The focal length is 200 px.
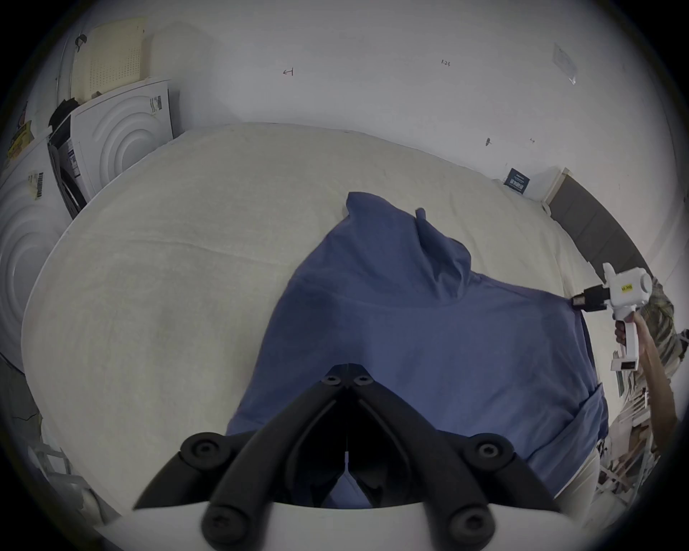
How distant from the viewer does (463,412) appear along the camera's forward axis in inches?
5.96

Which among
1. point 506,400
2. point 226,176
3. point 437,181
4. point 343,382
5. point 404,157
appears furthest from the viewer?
point 404,157

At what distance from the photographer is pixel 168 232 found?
0.22m

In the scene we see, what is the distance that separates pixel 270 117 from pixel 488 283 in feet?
3.45

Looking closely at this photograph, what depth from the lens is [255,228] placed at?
9.97 inches

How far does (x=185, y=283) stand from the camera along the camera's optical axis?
7.35 inches

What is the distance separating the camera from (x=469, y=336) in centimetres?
20.0

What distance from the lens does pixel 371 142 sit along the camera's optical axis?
0.64 meters

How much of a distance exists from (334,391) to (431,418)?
5.13 inches

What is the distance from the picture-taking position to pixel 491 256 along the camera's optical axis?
317 millimetres

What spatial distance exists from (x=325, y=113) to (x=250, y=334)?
0.95m

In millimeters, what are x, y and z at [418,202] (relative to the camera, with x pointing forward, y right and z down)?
(376, 148, -147)

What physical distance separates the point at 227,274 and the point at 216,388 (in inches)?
4.76

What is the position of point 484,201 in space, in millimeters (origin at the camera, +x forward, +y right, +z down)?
(499, 424, -225)

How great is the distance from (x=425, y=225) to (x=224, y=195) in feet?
1.05

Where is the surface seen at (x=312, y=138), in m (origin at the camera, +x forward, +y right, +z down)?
(0.555, -0.103, -0.441)

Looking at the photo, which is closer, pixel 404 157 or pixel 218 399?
pixel 218 399

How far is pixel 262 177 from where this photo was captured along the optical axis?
0.34 m

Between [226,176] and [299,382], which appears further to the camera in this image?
[226,176]

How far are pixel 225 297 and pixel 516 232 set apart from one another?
2.154ft

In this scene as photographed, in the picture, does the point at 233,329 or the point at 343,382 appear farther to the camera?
the point at 233,329

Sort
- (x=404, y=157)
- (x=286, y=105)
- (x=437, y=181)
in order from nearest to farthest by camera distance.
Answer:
(x=437, y=181), (x=404, y=157), (x=286, y=105)

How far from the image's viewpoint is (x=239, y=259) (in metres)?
0.22
